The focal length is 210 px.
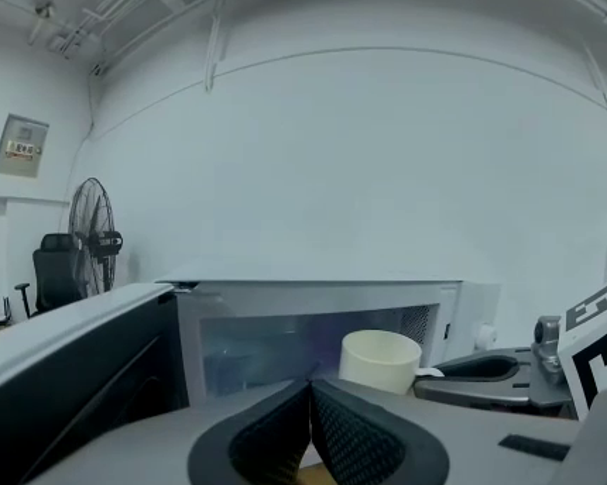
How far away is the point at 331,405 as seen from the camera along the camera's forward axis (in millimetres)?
77

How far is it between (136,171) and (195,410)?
177.3cm

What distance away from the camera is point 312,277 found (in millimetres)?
179

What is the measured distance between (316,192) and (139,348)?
0.91 meters

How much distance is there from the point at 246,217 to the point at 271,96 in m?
0.66

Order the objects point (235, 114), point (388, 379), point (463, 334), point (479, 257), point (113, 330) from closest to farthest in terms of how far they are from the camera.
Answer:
1. point (113, 330)
2. point (388, 379)
3. point (463, 334)
4. point (479, 257)
5. point (235, 114)

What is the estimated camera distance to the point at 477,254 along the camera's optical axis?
0.74 m

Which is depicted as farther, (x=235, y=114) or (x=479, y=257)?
(x=235, y=114)

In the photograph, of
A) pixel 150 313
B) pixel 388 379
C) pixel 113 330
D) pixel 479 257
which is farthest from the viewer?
pixel 479 257

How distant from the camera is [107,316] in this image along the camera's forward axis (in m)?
0.06

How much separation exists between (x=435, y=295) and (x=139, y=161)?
1814 mm

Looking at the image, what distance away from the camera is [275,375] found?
326 mm

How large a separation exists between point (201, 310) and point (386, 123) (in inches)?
40.94

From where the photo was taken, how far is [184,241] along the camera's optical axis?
1118 millimetres

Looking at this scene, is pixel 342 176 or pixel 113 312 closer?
pixel 113 312

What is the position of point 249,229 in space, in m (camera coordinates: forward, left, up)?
(1.010, 0.260, 0.067)

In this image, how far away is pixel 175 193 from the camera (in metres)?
1.16

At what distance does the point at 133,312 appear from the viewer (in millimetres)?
75

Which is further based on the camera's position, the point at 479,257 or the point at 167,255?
the point at 167,255

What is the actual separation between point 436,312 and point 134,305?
0.30 m

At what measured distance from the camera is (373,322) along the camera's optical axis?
1.144 feet

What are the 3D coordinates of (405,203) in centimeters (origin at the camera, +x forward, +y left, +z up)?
(83.7, -42.0, 16.9)

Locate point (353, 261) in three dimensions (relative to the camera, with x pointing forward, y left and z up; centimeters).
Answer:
(87.7, -21.0, -7.8)
